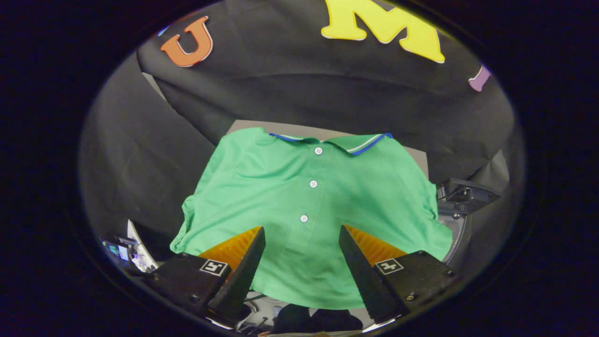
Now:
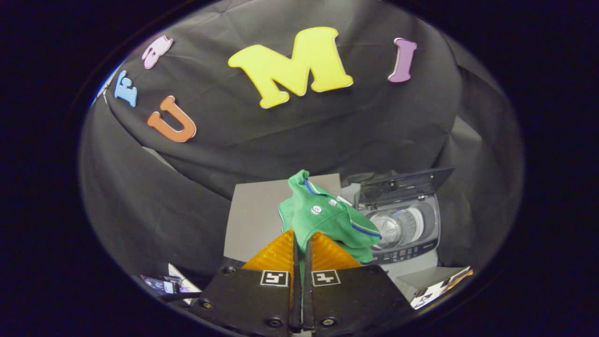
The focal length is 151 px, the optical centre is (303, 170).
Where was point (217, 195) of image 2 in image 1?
[204, 139]
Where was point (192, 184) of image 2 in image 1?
[181, 123]
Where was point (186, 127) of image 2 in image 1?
[201, 48]
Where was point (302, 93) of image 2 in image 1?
[385, 41]
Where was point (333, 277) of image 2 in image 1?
on the gripper
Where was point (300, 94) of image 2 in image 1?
[382, 41]
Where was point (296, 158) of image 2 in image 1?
[325, 119]
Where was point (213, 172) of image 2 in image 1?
[210, 110]
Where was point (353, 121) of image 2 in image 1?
[414, 101]
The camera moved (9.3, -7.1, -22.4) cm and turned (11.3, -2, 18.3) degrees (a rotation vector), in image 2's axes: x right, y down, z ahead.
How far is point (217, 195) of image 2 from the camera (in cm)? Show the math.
Match in image 1: (204, 139)
Lens distortion: too large to triangulate
Depth by eye ≈ 105.3 cm
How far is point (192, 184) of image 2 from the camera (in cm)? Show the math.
Match in image 1: (181, 123)
Lens distortion: too large to triangulate
Depth by eye ≈ 87.6 cm
